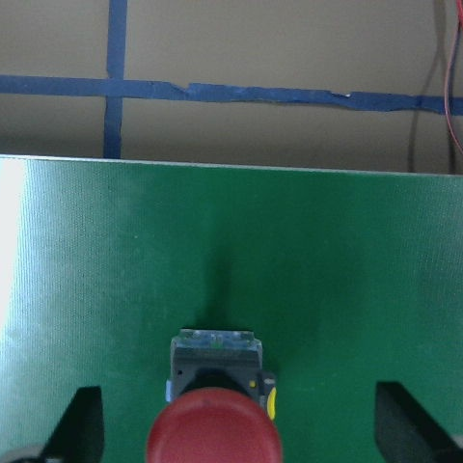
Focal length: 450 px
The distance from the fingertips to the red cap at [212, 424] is 0.023 metres.
